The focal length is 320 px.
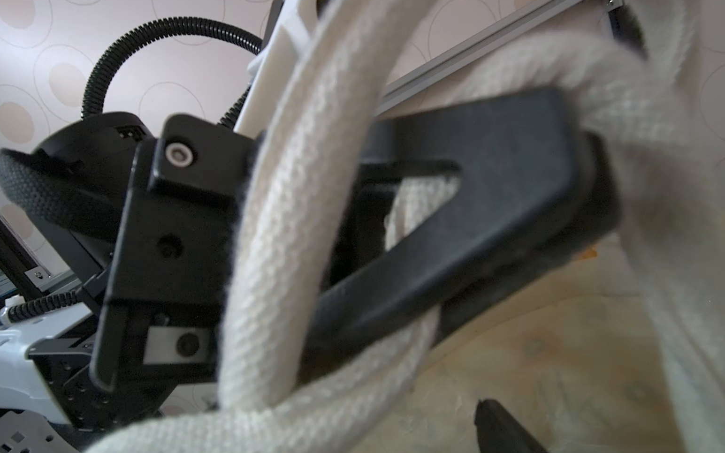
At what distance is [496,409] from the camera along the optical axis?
0.09m

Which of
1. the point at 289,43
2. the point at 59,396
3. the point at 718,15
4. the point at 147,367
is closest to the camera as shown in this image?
the point at 147,367

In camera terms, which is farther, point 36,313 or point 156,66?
point 156,66

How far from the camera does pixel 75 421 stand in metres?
0.16

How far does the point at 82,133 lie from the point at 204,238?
0.335ft

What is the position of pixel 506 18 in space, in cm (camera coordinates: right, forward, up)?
(20.1, 45.7, 27.3)

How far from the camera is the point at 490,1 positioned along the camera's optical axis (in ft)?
1.55

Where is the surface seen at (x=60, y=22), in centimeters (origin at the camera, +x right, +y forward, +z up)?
(-43.3, 44.6, 27.3)

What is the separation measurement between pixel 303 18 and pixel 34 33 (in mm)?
592

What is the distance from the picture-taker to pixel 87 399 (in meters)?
0.16

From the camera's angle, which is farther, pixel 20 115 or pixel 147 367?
pixel 20 115

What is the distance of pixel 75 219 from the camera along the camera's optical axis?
12.7cm

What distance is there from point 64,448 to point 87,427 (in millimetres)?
195

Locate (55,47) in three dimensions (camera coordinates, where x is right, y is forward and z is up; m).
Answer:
(-0.449, 0.453, 0.245)

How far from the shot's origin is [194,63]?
1.546ft

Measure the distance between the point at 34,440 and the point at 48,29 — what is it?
50.6cm

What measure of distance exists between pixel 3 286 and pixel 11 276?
0.02 meters

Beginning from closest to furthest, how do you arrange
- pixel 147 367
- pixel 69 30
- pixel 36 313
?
pixel 147 367 → pixel 36 313 → pixel 69 30

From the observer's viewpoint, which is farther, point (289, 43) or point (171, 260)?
point (289, 43)

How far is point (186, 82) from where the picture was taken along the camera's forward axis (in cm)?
47.7

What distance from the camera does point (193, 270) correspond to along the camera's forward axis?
0.278 ft

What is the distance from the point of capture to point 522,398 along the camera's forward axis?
0.20 m
